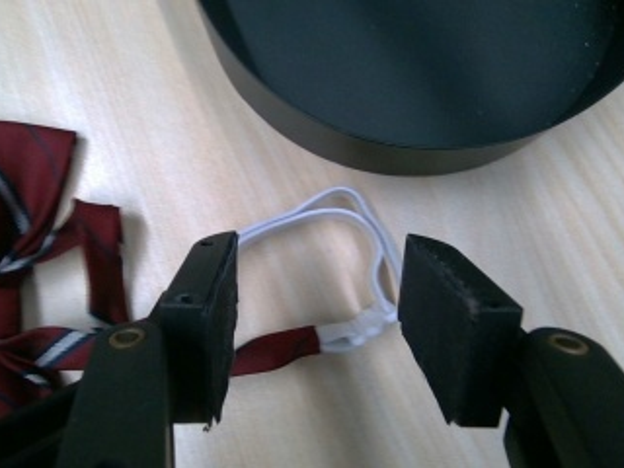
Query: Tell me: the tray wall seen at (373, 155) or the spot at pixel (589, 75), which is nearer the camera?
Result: The tray wall seen at (373, 155)
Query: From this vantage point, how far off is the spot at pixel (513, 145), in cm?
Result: Around 13.3 centimetres
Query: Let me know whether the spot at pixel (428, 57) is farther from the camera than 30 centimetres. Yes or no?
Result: No
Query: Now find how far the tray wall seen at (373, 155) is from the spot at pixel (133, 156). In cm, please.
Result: Around 8.4 centimetres
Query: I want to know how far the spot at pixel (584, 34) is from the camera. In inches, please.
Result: Around 6.4 inches
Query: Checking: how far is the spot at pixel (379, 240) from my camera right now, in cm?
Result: Around 14.9 centimetres
